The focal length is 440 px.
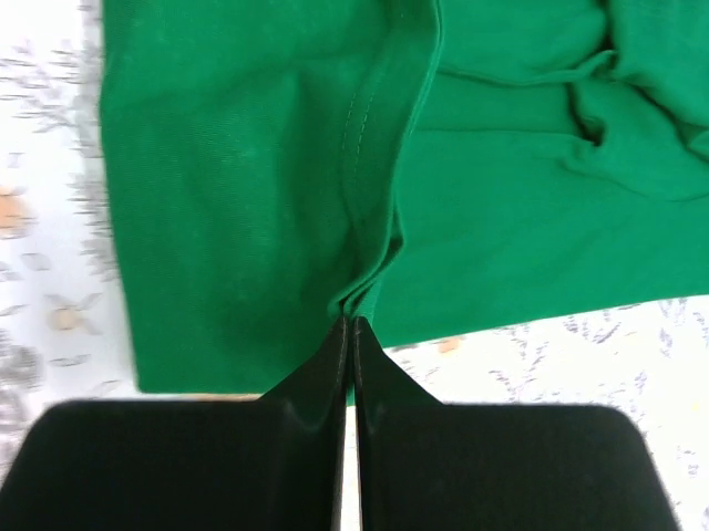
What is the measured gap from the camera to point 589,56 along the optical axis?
0.793 ft

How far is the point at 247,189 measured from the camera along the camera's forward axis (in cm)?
17.4

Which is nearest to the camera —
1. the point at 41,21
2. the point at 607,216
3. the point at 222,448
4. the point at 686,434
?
the point at 222,448

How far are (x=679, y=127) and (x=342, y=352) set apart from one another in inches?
12.05

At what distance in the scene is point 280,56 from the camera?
0.171 meters

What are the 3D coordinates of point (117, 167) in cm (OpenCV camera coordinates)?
(-9.0, -3.9, 16.5)

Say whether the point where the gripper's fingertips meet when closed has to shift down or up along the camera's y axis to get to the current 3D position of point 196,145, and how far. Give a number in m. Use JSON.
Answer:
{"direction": "up", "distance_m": 0.067}

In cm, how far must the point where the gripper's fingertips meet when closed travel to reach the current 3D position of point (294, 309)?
4.3

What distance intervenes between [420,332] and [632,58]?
0.627ft

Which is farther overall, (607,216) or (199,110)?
(607,216)

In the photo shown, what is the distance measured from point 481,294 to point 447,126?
0.098 meters

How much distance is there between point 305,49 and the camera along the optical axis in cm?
17.1

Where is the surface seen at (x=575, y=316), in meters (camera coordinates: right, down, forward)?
(0.150, 0.032, 0.294)

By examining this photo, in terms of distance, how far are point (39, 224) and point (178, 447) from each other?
0.595ft

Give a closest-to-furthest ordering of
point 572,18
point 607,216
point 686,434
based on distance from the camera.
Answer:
point 572,18 → point 607,216 → point 686,434

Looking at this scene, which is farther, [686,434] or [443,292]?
[686,434]

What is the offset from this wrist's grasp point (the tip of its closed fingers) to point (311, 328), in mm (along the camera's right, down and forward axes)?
(-17, 5, 35)

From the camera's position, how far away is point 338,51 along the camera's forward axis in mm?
170

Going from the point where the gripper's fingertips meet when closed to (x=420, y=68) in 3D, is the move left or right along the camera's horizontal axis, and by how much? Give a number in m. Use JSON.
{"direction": "right", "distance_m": 0.027}

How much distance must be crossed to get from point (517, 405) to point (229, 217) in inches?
6.20

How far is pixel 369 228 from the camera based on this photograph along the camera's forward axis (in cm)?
17.7

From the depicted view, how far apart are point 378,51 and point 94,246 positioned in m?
0.140

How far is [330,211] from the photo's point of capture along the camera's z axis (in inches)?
7.02

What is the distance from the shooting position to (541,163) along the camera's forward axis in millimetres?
251

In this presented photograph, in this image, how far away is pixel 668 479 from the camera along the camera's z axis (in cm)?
36.8

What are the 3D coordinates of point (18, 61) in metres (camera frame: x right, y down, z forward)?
(-0.125, -0.078, 0.160)
